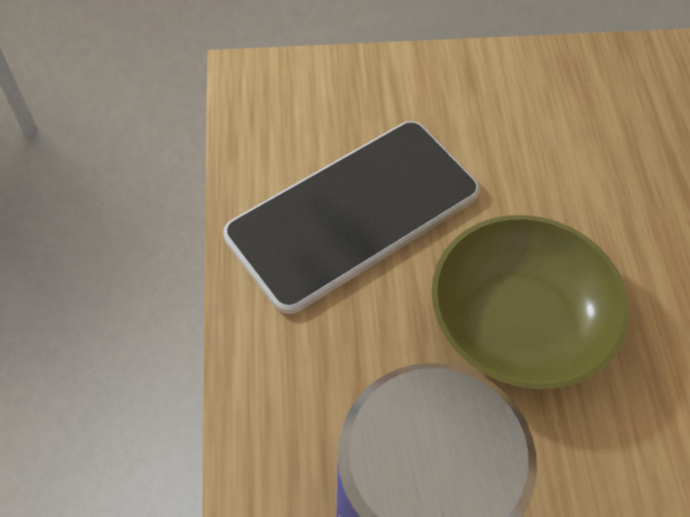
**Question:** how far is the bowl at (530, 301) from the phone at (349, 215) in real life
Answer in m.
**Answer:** ~0.112 meters.

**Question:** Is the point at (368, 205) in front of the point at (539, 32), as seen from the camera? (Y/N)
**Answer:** Y.

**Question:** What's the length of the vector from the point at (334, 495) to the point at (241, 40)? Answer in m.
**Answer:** ~1.477 meters.

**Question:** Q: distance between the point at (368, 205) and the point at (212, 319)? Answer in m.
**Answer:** ~0.111 meters.

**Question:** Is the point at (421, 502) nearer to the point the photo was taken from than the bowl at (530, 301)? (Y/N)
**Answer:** Y.

